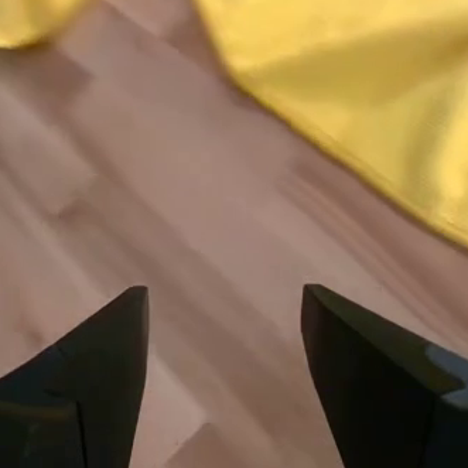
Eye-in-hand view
1. Sideways, where's the cloth at [443, 74] compared to the fingertips?
right 111 mm
2. find the forward offset of the cloth at [443, 74] from the fingertips along the gripper's axis
129 mm
